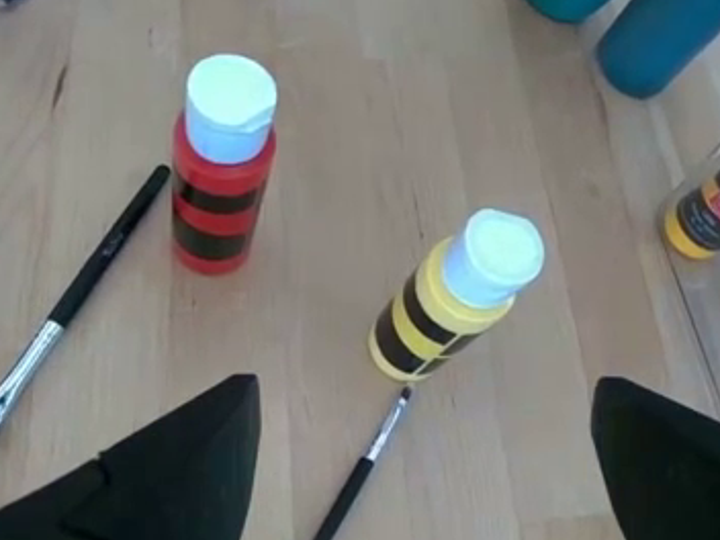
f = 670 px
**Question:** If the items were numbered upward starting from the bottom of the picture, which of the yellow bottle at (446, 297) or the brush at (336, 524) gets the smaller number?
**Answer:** the brush

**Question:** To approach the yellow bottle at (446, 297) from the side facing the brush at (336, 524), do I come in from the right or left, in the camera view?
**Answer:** left

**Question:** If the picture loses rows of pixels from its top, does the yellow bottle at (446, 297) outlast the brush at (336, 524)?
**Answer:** no

